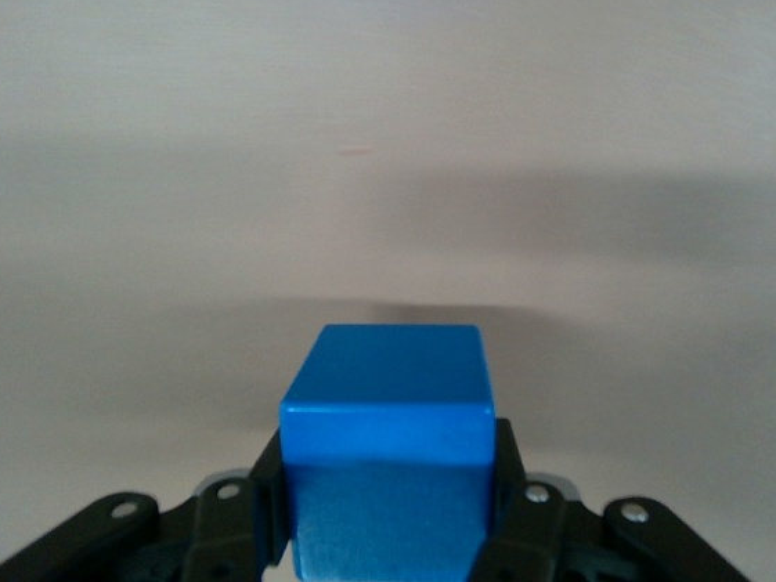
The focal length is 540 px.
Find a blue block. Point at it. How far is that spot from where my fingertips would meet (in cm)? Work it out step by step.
Where the fingertips would meet: at (401, 447), depth ~ 16.4 cm
Blue block: at (388, 405), depth ~ 12.4 cm
Forward = object depth - fingertip depth = 12.4 - 16.4 = -4.0 cm
Right of the fingertips ~ 0.0 cm
Down from the fingertips ~ -2.4 cm
Distance = sqrt(forward**2 + right**2 + down**2) = sqrt((-4.0)**2 + 0.0**2 + (-2.4)**2) = 4.7 cm
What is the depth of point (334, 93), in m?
0.184
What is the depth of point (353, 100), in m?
0.184
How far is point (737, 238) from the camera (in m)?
0.194
